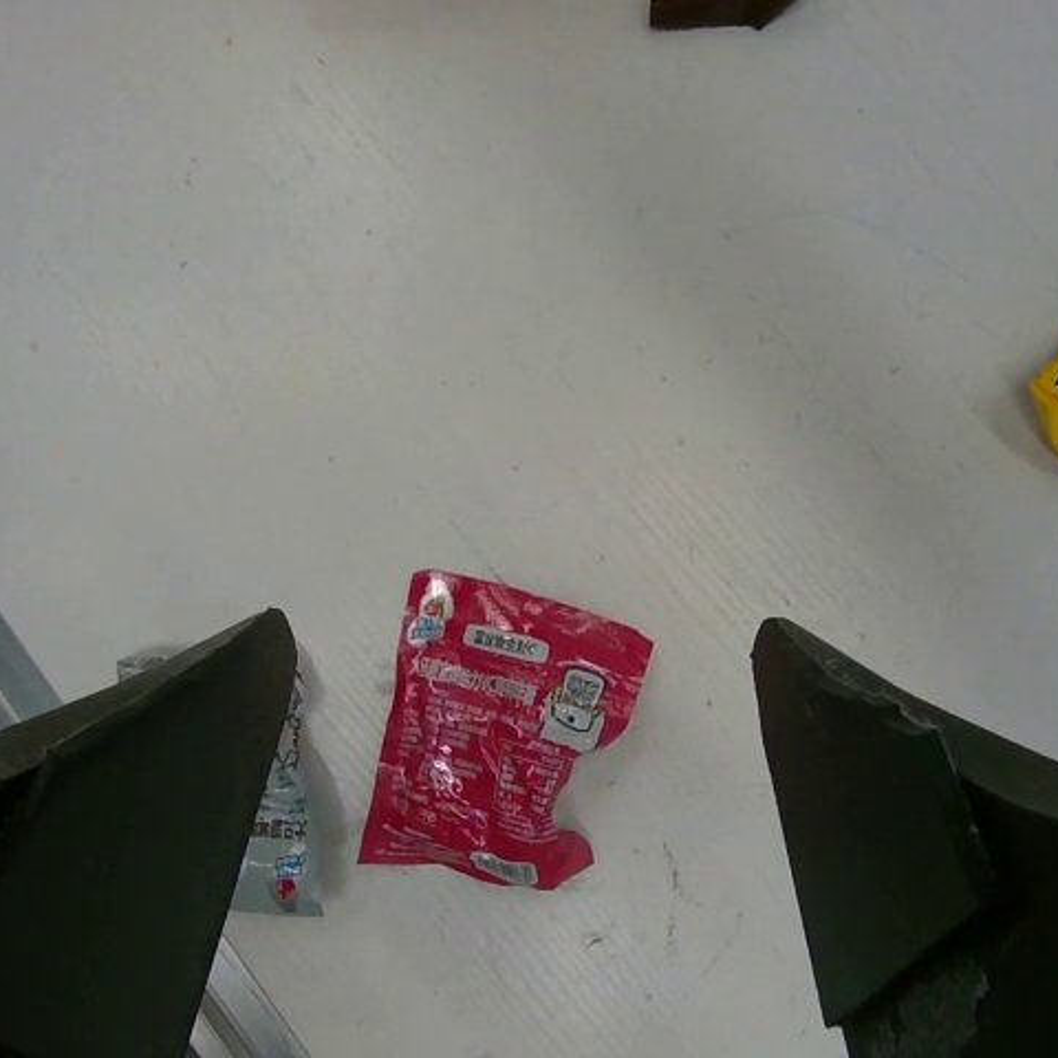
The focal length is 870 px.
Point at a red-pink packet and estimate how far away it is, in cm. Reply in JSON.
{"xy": [497, 730], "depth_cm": 29.2}
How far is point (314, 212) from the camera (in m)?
0.325
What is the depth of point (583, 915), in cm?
29.8
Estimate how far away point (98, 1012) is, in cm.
8.9
